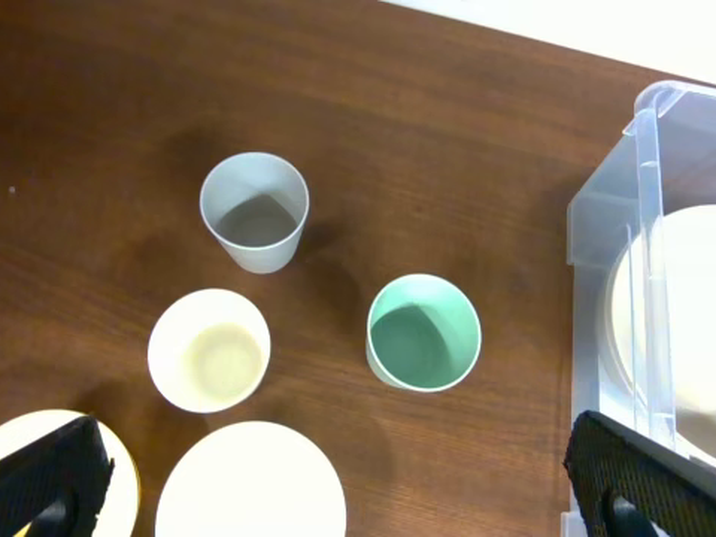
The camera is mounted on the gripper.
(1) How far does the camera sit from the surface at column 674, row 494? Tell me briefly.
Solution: 3 inches.
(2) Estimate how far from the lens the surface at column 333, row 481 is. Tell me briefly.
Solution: Roughly 13 inches from the viewpoint.
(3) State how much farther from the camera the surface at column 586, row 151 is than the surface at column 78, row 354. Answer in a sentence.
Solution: The surface at column 586, row 151 sits 5 inches further back.
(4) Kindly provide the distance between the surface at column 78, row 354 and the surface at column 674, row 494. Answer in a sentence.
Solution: I get 16 inches.
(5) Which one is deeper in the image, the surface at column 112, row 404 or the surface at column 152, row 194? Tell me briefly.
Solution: Probably the surface at column 152, row 194.
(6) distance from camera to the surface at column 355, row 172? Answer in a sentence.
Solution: The camera is 18 inches from the surface at column 355, row 172.
